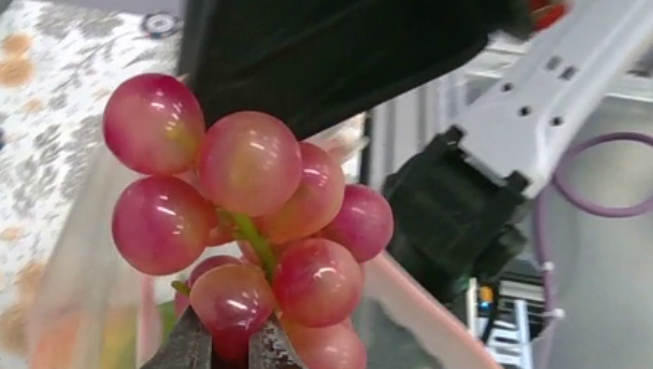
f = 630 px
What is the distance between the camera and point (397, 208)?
16.3 inches
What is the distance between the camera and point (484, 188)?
15.5 inches
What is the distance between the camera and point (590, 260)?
22.1 inches
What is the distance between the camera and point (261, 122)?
4.4 inches
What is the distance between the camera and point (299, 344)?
5.0 inches
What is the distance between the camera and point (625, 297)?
21.4 inches
